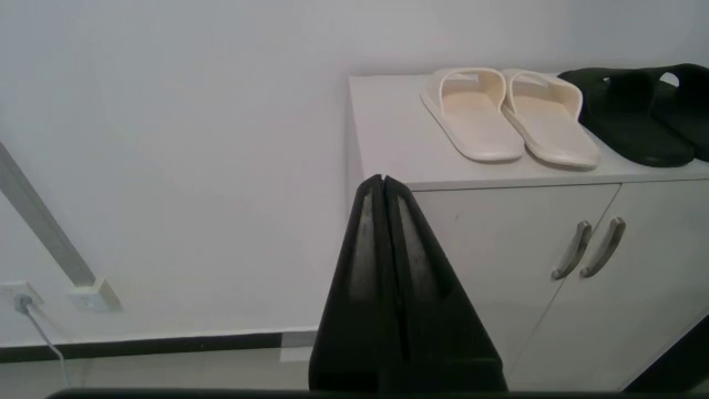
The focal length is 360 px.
Q1. Between the point at (217,302) and the cream slippers near (515,111), which is nearer the lens?
1: the cream slippers near (515,111)
2: the point at (217,302)
A1. 1: the cream slippers near (515,111)

Q2. Compute the depth of the point at (359,53) in camera coordinates.
1: 49.8 centimetres
2: 82.4 centimetres
3: 30.1 centimetres
4: 18.2 centimetres
A2. 1: 49.8 centimetres

Q3. Estimate how far from the lens the handles near (574,253) is.
1: 23.7 centimetres
2: 14.8 centimetres
3: 9.2 centimetres
4: 38.0 centimetres
A3. 4: 38.0 centimetres

Q4. I'd like the distance from the camera to the point at (180,330).
1: 41.5 centimetres
2: 83.1 centimetres
3: 166.5 centimetres
4: 20.7 centimetres
A4. 2: 83.1 centimetres

Q5. How far does the camera sit from the point at (565,329)?
1: 5.6 centimetres
2: 49.5 centimetres
3: 11.6 centimetres
4: 24.0 centimetres
A5. 2: 49.5 centimetres

Q6. Determine whether the point at (697,150) or the point at (139,335) is closer to the camera.
1: the point at (139,335)
2: the point at (697,150)
A6. 2: the point at (697,150)

Q7. Where along the depth axis is the point at (116,305), counting from the camera?
1: 76.1 centimetres
2: 130.1 centimetres
A7. 1: 76.1 centimetres

